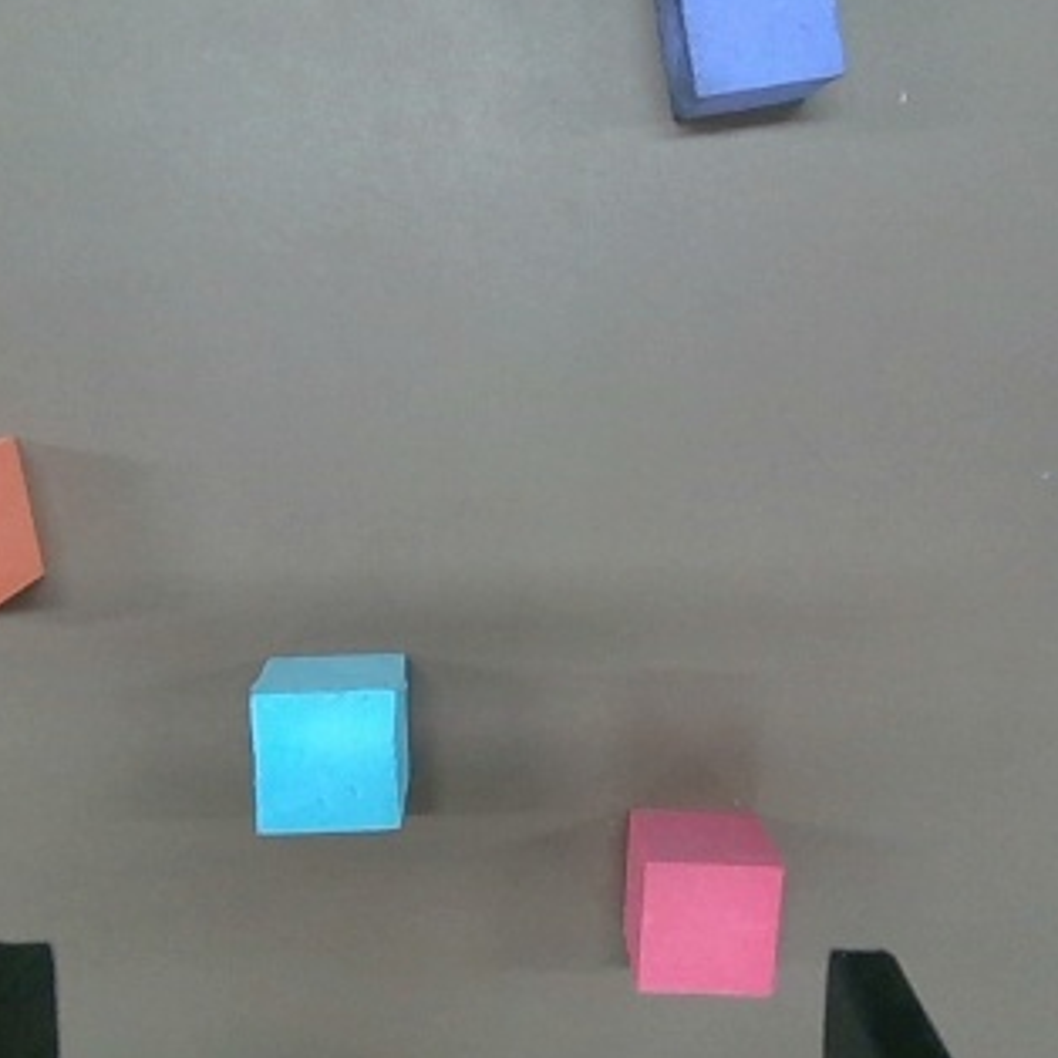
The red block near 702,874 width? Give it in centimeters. 6.3 cm
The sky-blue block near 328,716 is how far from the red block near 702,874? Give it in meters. 0.169 m
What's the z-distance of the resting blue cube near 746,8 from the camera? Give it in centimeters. 49.6 cm
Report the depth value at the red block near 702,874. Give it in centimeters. 54.5 cm
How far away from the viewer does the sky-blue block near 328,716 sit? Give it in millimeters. 528 mm
